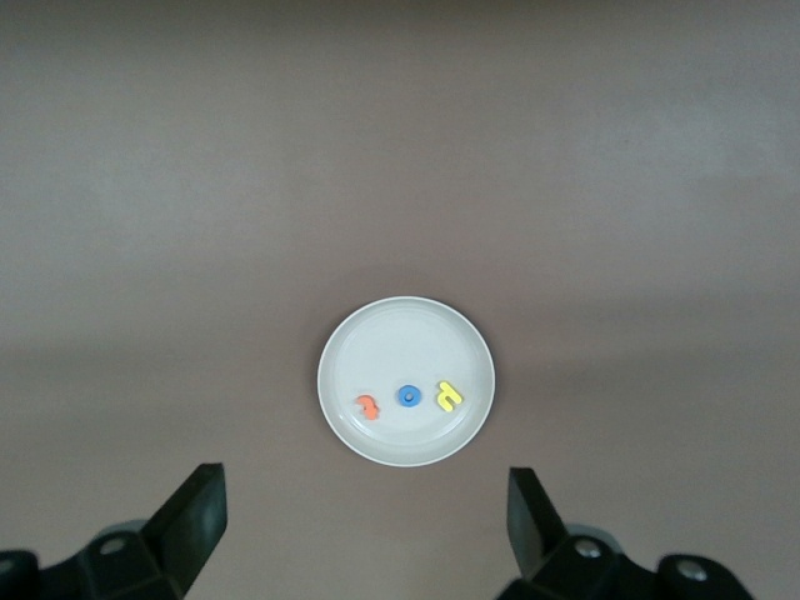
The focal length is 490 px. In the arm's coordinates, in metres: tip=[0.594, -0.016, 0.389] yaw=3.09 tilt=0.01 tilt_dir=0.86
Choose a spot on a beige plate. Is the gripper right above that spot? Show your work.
Beige plate: pixel (405, 339)
Going straight down, the gripper lands at: (391, 313)
Offset right in the image ~ 0.015 m
Offset up in the image ~ -0.031 m
Image right, in the arm's axes = (cos(yaw), sin(yaw)) = (cos(3.09), sin(3.09)) = (-0.999, 0.052)
Image up, in the arm's axes = (-sin(yaw), cos(yaw)) = (-0.052, -0.999)
Move = offset right * image right + offset up * image up = 0.015 * (-0.999, 0.052) + (-0.031) * (-0.052, -0.999) = (-0.013, 0.032) m
New position = tip + move = (0.594, -0.016) + (-0.013, 0.032) = (0.581, 0.016) m
Length of the move = sqrt((-0.013)**2 + 0.032**2) = 0.035 m
Lined up (within 0.02 m)? 0.035 >= 0.02, so no
